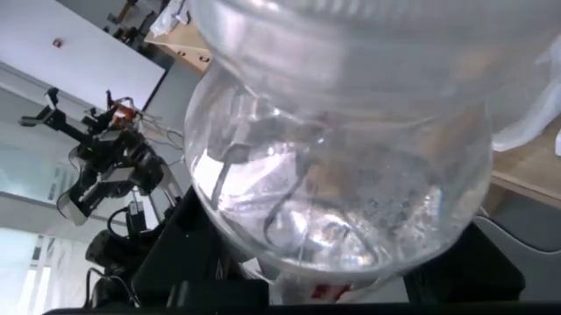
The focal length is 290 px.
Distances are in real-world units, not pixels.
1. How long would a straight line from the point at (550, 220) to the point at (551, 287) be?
208 millimeters
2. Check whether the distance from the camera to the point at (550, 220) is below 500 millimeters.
no
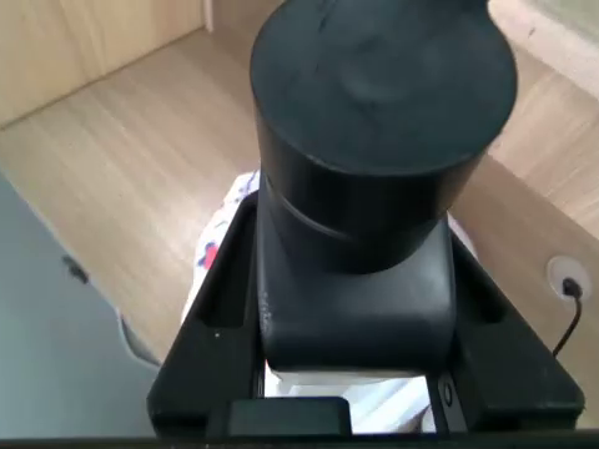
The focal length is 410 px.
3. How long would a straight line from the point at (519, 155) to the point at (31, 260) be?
1147 millimeters
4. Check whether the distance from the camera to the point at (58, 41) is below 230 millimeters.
no
